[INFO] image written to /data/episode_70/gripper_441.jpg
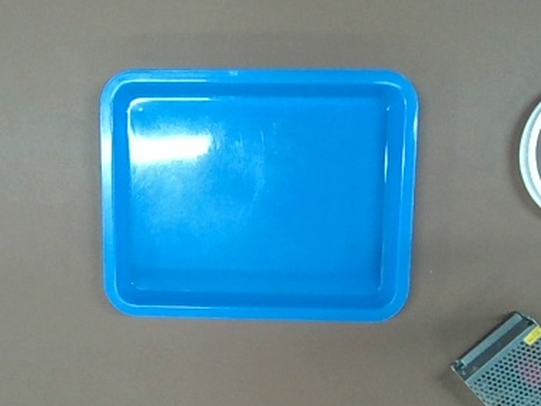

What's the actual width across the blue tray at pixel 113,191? It measures about 33.4 centimetres.
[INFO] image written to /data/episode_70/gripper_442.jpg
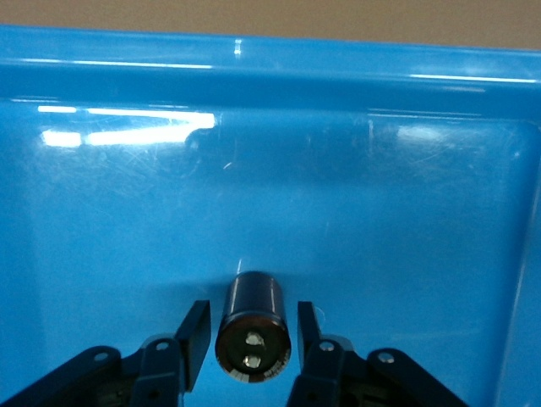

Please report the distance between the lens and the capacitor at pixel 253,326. Somewhere near 12.7 centimetres.
